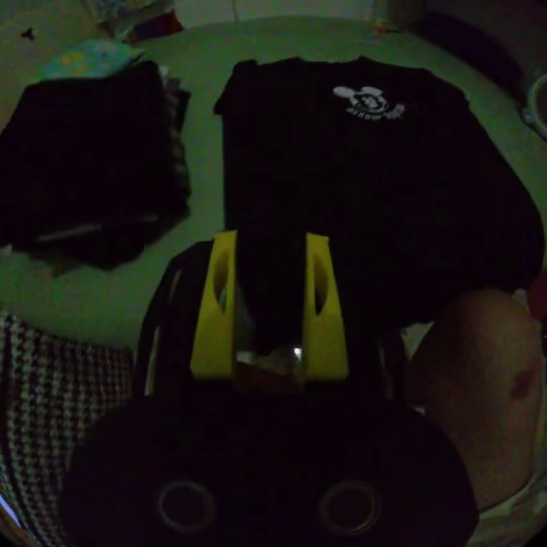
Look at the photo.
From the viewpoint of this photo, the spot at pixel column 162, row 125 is 0.324 metres away.
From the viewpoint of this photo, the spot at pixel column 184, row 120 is 0.439 metres away.
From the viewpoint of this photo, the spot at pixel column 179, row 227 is 0.375 metres away.
